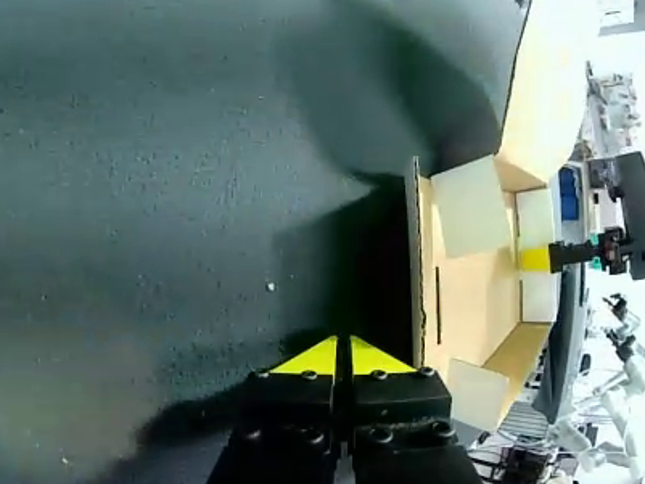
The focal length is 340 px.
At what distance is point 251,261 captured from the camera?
0.322 ft

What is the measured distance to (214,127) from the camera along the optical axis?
0.089 metres

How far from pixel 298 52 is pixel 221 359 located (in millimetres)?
105

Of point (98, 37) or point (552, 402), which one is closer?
point (98, 37)

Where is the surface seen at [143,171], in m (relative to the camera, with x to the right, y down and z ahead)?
(-0.045, -0.017, 0.075)

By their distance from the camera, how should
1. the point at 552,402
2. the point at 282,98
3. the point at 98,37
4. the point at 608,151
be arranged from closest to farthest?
the point at 98,37 → the point at 282,98 → the point at 552,402 → the point at 608,151

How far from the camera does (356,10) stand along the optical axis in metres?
0.132

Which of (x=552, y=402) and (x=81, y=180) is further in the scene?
(x=552, y=402)

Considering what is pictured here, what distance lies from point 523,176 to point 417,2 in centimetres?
14.0

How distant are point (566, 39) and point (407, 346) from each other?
0.650ft

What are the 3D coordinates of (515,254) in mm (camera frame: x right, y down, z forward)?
(183, 15, 286)

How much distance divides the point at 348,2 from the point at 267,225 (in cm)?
11.2

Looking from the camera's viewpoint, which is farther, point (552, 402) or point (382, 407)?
point (552, 402)

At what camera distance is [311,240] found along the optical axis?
4.49 inches

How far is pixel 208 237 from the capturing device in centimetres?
8.8

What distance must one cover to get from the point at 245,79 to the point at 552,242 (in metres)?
0.301

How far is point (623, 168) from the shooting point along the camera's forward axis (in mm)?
205

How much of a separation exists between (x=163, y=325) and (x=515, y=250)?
1.002ft

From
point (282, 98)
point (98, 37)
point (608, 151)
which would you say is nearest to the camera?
point (98, 37)

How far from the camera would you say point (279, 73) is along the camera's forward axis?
0.103 meters

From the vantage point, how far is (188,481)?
78 mm

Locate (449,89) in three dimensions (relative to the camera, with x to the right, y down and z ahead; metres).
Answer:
(0.083, -0.100, 0.197)

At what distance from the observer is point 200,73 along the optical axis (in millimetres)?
84
